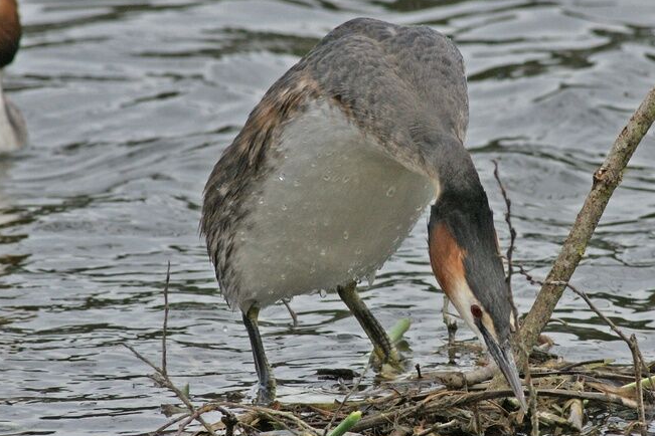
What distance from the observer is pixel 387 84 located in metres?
12.7

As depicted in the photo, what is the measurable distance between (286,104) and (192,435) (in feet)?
5.29

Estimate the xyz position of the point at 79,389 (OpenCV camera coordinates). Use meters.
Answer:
(-1.14, 0.79, 14.48)

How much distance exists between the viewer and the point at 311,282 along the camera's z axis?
14115mm

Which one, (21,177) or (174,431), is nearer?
(174,431)

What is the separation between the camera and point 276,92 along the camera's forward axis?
13.8 meters

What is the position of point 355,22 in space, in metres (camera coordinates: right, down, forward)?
(0.12, -0.87, 13.96)

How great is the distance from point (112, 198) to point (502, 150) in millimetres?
3008

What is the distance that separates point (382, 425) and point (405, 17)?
53.1 ft

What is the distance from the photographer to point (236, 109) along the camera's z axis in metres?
25.2

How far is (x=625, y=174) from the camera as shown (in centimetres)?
2156

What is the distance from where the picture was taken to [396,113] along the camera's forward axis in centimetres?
1233

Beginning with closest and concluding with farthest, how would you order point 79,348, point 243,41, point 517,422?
point 517,422 → point 79,348 → point 243,41

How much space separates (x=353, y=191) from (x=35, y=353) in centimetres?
313

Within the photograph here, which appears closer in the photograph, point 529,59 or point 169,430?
point 169,430

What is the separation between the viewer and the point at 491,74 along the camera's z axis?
84.6ft

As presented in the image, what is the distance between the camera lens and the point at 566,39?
27.1 metres

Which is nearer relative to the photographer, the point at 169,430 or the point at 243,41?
the point at 169,430

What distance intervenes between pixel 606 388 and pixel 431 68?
1.54m

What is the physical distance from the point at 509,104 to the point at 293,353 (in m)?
9.08

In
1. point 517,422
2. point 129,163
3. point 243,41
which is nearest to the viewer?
point 517,422

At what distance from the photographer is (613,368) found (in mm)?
13226

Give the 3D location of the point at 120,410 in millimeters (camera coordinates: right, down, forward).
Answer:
(-909, 845, 13811)
